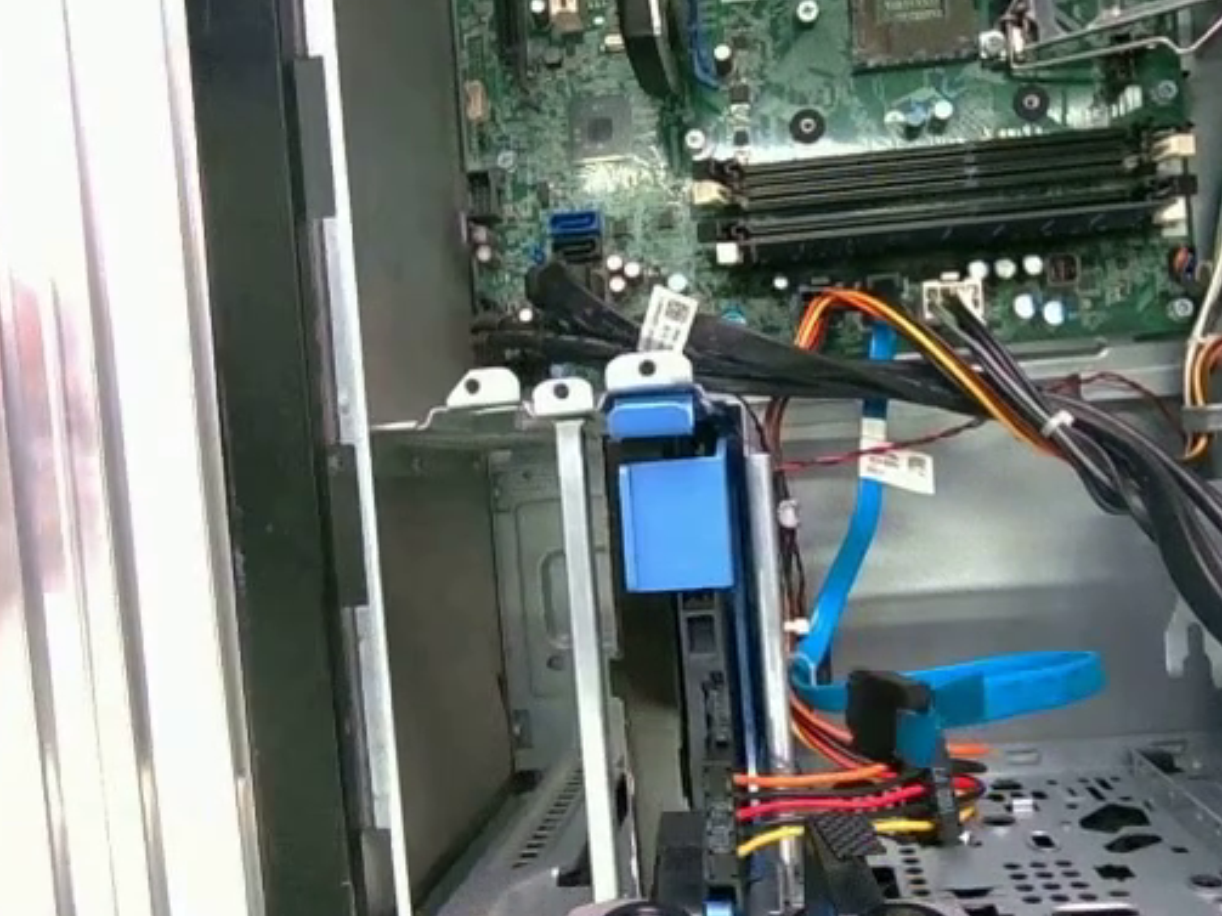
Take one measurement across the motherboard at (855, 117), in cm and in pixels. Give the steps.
Physical size ≈ 24.6 cm
Edge pixels: (462, 117), (1186, 117)
Size in the image = 1186 − 462 = 724 px
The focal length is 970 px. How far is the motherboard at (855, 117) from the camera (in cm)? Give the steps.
Depth = focal length × physical size ÷ size in the image = 970 × 24.6 ÷ 724 = 33.0 cm
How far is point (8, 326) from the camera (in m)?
0.376
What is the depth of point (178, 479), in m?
0.371
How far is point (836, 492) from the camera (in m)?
0.348
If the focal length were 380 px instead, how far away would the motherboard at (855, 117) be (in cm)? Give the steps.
Depth = focal length × physical size ÷ size in the image = 380 × 24.6 ÷ 724 = 12.9 cm
